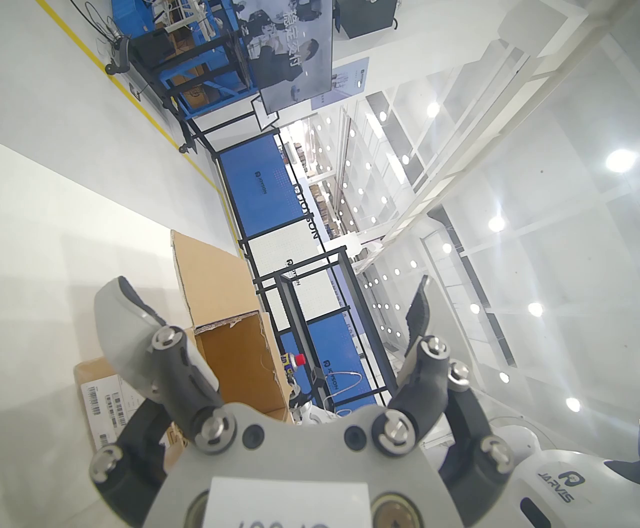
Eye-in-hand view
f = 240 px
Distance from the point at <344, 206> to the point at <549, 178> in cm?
384 centimeters
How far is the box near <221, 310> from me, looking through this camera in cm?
35 centimeters
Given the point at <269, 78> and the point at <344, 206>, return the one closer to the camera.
the point at <269, 78>
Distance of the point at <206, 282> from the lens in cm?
33 centimeters
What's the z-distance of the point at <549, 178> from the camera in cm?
400 centimeters
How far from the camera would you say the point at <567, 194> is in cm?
392 centimeters
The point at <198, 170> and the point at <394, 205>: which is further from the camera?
the point at <394, 205>
